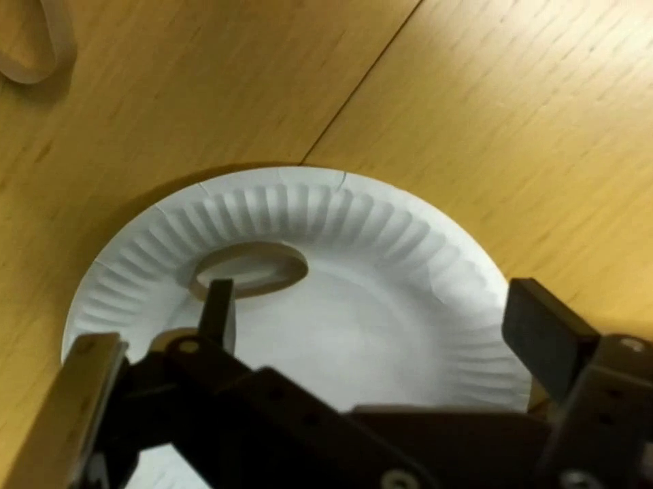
Q: In this photo, does the plate located at (x=344, y=340) lie less than 10 centimetres from the point the shot was taken from? Answer yes or no.
A: No.
Q: Less than 6.7 centimetres from the camera: is that where the spot at (x=222, y=300) is? Answer yes or no.
A: No.
Q: Give the depth of the spot at (x=530, y=158) relative to the camera. Measure in centimeters. Roughly is fine. Leave out the unit.
A: 22
Q: Given 10 centimetres, is the spot at (x=408, y=256) nearer the camera than that? Answer yes or no.
A: No.
Q: Which of the spot at (x=549, y=262) and the spot at (x=21, y=75) is at the greater distance from the camera?
A: spot at (x=549, y=262)
